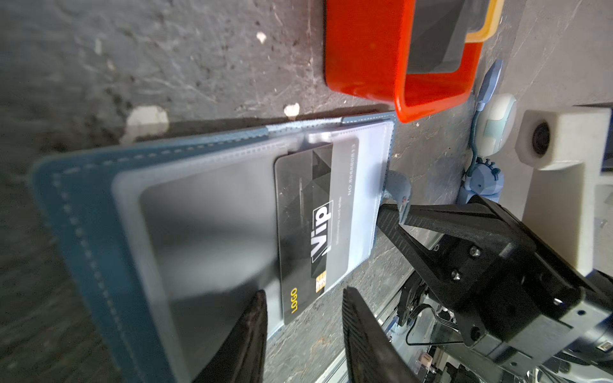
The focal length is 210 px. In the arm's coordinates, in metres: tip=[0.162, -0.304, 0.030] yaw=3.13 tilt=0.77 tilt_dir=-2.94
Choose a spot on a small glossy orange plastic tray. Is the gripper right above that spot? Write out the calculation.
Small glossy orange plastic tray: pixel (369, 27)
Going straight down, the gripper lands at: (284, 286)
Error right in the picture ≈ 0.021 m
Error up in the picture ≈ 0.100 m
Picture right, in the arm's axes = (cos(yaw), sin(yaw)) = (cos(3.13), sin(3.13)) = (-1.000, 0.012)
Picture up, in the arm's axes = (-sin(yaw), cos(yaw)) = (-0.012, -1.000)
Move = error right · picture right + error up · picture up = 0.021 · (-1.000, 0.012) + 0.100 · (-0.012, -1.000) = (-0.022, -0.100) m
New position = tip + move = (0.162, -0.304) + (-0.022, -0.100) = (0.140, -0.404) m
Length of the move = √((-0.022)² + (-0.100)²) = 0.102 m
Lined up (within 0.02 m)? 0.102 ≥ 0.02, so no
